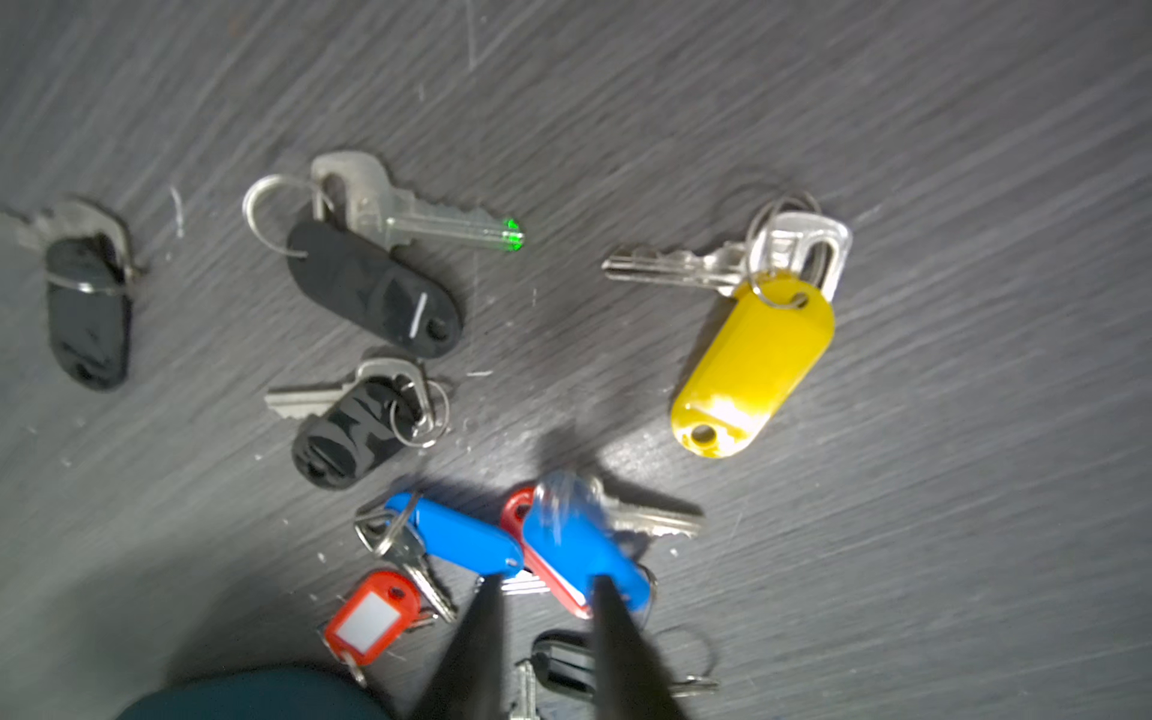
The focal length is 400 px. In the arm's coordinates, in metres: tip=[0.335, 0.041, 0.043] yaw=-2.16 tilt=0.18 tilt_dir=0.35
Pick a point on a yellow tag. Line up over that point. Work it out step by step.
Yellow tag: at (770, 343)
Going straight down, the gripper lands at: (573, 516)
Error right in the picture ~ 0.045 m
Error up in the picture ~ 0.051 m
Picture right, in the arm's axes = (cos(yaw), sin(yaw)) = (cos(-2.16), sin(-2.16)) = (-0.556, -0.831)
Picture up, in the arm's axes = (-sin(yaw), cos(yaw)) = (0.831, -0.556)
Move = error right * picture right + error up * picture up = 0.045 * (-0.556, -0.831) + 0.051 * (0.831, -0.556) = (0.017, -0.066) m
New position = tip + move = (0.335, 0.041) + (0.017, -0.066) = (0.352, -0.025) m
Length of the move = sqrt(0.017**2 + (-0.066)**2) = 0.068 m
Lined up before the move (within 0.02 m)? 0.068 >= 0.02, so no
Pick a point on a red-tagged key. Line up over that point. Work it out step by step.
Red-tagged key: at (378, 613)
Going straight down, the gripper lands at: (573, 516)
Error right in the picture ~ -0.074 m
Error up in the picture ~ -0.055 m
Picture right, in the arm's axes = (cos(yaw), sin(yaw)) = (cos(-2.16), sin(-2.16)) = (-0.556, -0.831)
Picture up, in the arm's axes = (-sin(yaw), cos(yaw)) = (0.831, -0.556)
Move = error right * picture right + error up * picture up = -0.074 * (-0.556, -0.831) + (-0.055) * (0.831, -0.556) = (-0.005, 0.092) m
New position = tip + move = (0.335, 0.041) + (-0.005, 0.092) = (0.330, 0.133) m
Length of the move = sqrt((-0.005)**2 + 0.092**2) = 0.092 m
Lined up before the move (within 0.02 m)? 0.092 >= 0.02, so no
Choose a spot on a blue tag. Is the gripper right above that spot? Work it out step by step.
Blue tag: at (462, 541)
Going straight down, the gripper lands at: (573, 516)
Error right in the picture ~ -0.037 m
Error up in the picture ~ -0.016 m
Picture right, in the arm's axes = (cos(yaw), sin(yaw)) = (cos(-2.16), sin(-2.16)) = (-0.556, -0.831)
Picture up, in the arm's axes = (-sin(yaw), cos(yaw)) = (0.831, -0.556)
Move = error right * picture right + error up * picture up = -0.037 * (-0.556, -0.831) + (-0.016) * (0.831, -0.556) = (0.007, 0.040) m
New position = tip + move = (0.335, 0.041) + (0.007, 0.040) = (0.342, 0.081) m
Length of the move = sqrt(0.007**2 + 0.040**2) = 0.041 m
Lined up (within 0.02 m)? 0.041 >= 0.02, so no
